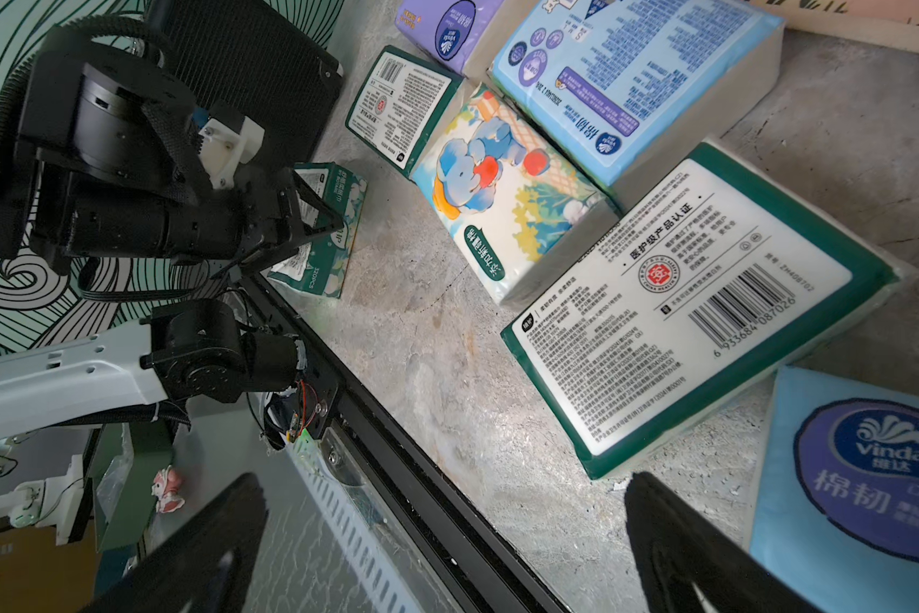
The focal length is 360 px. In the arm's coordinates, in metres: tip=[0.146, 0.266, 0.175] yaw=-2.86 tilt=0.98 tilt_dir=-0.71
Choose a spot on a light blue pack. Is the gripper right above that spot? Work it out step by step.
Light blue pack: at (864, 472)
Going straight down, the gripper lands at: (588, 454)
Gap right in the image ≈ 0.094 m
Gap up in the image ≈ 0.001 m
Image right, in the arm's axes = (cos(yaw), sin(yaw)) = (cos(-2.86), sin(-2.86)) = (-0.961, -0.278)
Image up, in the arm's axes = (-sin(yaw), cos(yaw)) = (0.278, -0.961)
Move = gap right · image right + gap up · image up = 0.094 · (-0.961, -0.278) + 0.001 · (0.278, -0.961) = (-0.090, -0.027) m
New position = tip + move = (0.146, 0.266) + (-0.090, -0.027) = (0.056, 0.239) m
Length of the move = √((-0.090)² + (-0.027)²) = 0.094 m
Lined up (within 0.02 m)? 0.094 ≥ 0.02, so no
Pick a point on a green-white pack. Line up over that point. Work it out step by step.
Green-white pack: at (696, 312)
Going straight down, the gripper lands at: (588, 454)
Gap right in the image ≈ 0.055 m
Gap up in the image ≈ 0.060 m
Image right, in the arm's axes = (cos(yaw), sin(yaw)) = (cos(-2.86), sin(-2.86)) = (-0.961, -0.278)
Image up, in the arm's axes = (-sin(yaw), cos(yaw)) = (0.278, -0.961)
Move = gap right · image right + gap up · image up = 0.055 · (-0.961, -0.278) + 0.060 · (0.278, -0.961) = (-0.036, -0.073) m
New position = tip + move = (0.146, 0.266) + (-0.036, -0.073) = (0.110, 0.193) m
Length of the move = √((-0.036)² + (-0.073)²) = 0.081 m
Already lined up (within 0.02 m)? 0.081 ≥ 0.02, so no
